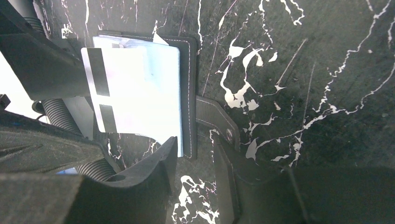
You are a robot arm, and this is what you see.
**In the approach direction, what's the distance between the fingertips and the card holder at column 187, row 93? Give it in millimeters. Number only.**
31

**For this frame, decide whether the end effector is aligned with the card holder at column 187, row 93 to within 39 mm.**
Yes.

